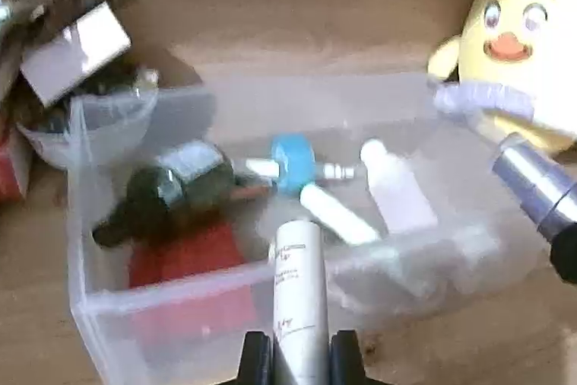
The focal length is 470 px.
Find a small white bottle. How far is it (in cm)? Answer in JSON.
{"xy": [394, 188], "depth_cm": 30.5}
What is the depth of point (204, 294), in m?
0.161
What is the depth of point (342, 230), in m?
0.282
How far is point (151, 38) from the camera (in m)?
0.347
